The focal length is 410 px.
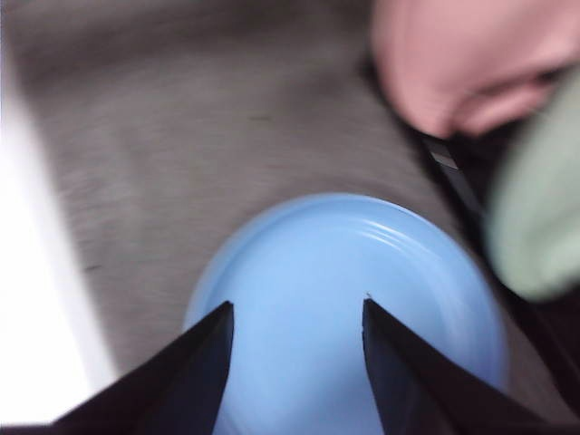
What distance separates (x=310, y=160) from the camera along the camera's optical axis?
1.008ft

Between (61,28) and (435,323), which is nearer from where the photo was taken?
(435,323)

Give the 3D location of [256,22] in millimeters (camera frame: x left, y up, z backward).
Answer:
(33, 160, -337)

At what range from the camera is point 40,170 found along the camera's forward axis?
27.6cm

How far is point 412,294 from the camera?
28.1 cm

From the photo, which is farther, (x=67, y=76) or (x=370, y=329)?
(x=67, y=76)

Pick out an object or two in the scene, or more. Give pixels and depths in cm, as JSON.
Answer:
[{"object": "blue plate", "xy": [344, 273], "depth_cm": 27.8}]

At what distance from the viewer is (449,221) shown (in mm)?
308

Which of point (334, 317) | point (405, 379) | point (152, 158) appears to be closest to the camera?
point (405, 379)

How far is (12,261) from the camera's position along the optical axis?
0.258 metres

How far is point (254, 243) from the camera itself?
0.860 ft

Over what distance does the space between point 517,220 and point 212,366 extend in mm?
195

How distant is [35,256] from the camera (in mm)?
260

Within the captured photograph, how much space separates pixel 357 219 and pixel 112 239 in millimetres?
164

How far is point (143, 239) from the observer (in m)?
0.273

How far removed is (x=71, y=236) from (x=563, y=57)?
35.1 centimetres

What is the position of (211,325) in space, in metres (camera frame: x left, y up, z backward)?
(0.021, -0.028, -0.103)

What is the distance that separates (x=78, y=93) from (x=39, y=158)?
0.055 m
